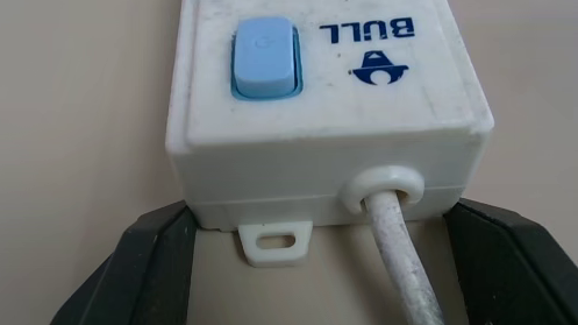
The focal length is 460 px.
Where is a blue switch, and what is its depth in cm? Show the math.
Location: (266, 65)
Opposite edges: (233, 58), (299, 58)
Size in pixels = 299 − 233 = 66 px
Actual size ≈ 1.3 cm
Depth = focal length × actual size ÷ size in pixels = 460 × 1.3 ÷ 66 = 9.1 cm
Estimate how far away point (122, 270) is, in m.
0.070
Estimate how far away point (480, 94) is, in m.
0.082
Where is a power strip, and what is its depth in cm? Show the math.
Location: (326, 86)
Opposite edges: (173, 82), (477, 82)
Size in pixels = 477 − 173 = 304 px
Actual size ≈ 5.8 cm
Depth = focal length × actual size ÷ size in pixels = 460 × 5.8 ÷ 304 = 8.8 cm
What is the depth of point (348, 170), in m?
0.086
